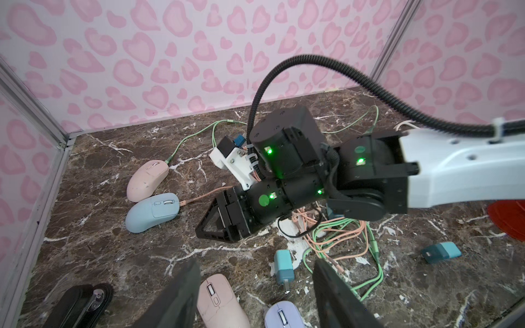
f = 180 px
| the mouse near [155, 210] grip opening (centimetres) | 5.7 |
| the mouse near [155, 210] distance to camera (centimetres) | 38.1 |
